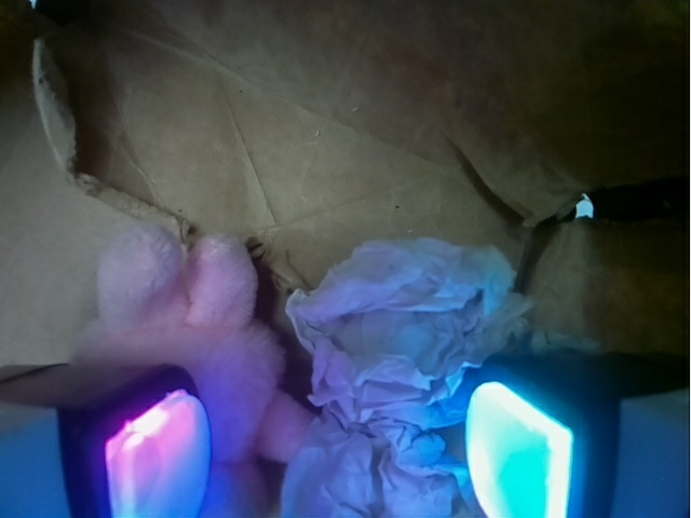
[request] Can you measure the spot at pixel x=662, y=260 to the spot at pixel x=156, y=124?
(1) 3.6in (2) 5.2in (3) 2.5in (4) 7.5in
[reply] 2
[request] From this vantage point, how far off is the spot at pixel x=621, y=304?
(1) 1.0in (2) 1.8in (3) 3.4in (4) 6.4in
[reply] 3
[request] how far apart the spot at pixel x=541, y=44 and the spot at pixel x=633, y=270
(1) 7.8in (2) 2.3in (3) 4.2in
[reply] 2
[request] how far the spot at pixel x=220, y=309 from the spot at pixel x=40, y=142
(1) 2.9in (2) 5.6in
[reply] 1
